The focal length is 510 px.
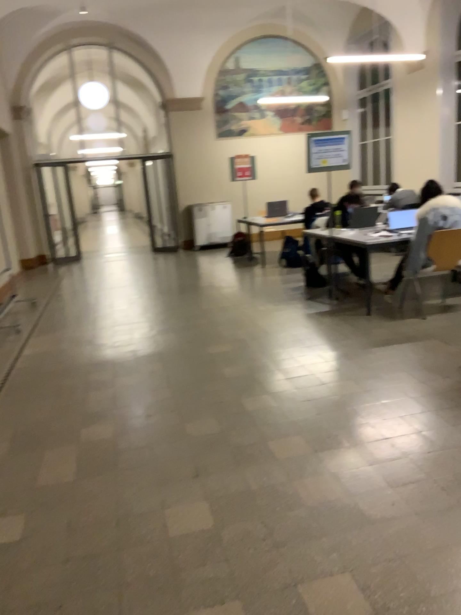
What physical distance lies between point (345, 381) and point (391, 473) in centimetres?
114

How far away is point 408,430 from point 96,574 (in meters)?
1.72

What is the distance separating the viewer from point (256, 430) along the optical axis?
115 inches

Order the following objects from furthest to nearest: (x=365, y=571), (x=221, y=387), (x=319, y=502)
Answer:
(x=221, y=387)
(x=319, y=502)
(x=365, y=571)

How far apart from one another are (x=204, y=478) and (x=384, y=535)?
877 millimetres

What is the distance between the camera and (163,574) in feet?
6.18

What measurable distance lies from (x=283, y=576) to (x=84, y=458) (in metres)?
1.36

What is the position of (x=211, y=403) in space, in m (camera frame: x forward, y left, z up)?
(3.35, 0.12, -0.67)

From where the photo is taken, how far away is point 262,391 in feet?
11.4

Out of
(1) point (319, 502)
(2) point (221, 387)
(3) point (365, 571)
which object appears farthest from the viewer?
(2) point (221, 387)

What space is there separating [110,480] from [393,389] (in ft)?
6.04

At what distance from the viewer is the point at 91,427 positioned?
3.13 meters

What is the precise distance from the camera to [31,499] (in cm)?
244

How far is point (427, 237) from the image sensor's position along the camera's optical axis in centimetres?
482

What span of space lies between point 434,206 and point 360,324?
1310mm

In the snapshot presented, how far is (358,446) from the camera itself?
104 inches

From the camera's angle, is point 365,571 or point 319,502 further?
point 319,502

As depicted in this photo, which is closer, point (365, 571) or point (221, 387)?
point (365, 571)

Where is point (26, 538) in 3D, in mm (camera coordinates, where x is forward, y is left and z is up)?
(2164, 854, -998)

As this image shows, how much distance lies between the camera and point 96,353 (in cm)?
455

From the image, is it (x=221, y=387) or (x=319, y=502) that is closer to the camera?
(x=319, y=502)

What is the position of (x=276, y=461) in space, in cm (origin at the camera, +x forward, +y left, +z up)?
(257, -23, -80)

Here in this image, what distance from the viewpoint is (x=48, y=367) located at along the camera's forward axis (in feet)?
14.1
